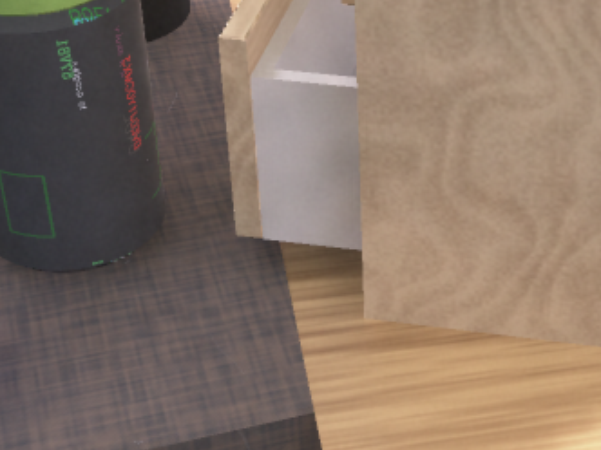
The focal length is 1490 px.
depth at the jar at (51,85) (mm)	636
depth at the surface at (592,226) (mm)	603
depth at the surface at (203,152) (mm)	778
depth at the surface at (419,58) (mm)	577
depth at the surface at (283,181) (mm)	665
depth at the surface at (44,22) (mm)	622
